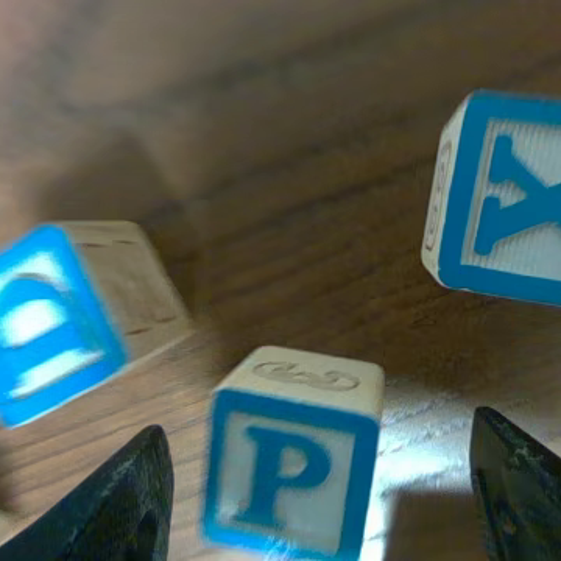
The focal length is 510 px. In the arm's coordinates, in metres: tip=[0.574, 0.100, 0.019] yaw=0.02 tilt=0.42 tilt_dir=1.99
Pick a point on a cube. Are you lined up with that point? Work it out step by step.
Cube: at (296, 407)
Going straight down, the gripper lands at: (305, 463)
Error right in the picture: about -0.001 m
Error up in the picture: about 0.013 m
Picture right, in the arm's axes = (cos(yaw), sin(yaw)) = (cos(0.02), sin(0.02)) = (1.000, 0.020)
Picture up, in the arm's axes = (-sin(yaw), cos(yaw)) = (-0.020, 1.000)
Move = error right * picture right + error up * picture up = -0.001 * (1.000, 0.020) + 0.013 * (-0.020, 1.000) = (-0.001, 0.013) m
New position = tip + move = (0.574, 0.100) + (-0.001, 0.013) = (0.573, 0.113) m
Length of the move = sqrt((-0.001)^2 + 0.013^2) = 0.013 m
Lined up (within 0.02 m)? 0.013 < 0.02, so yes
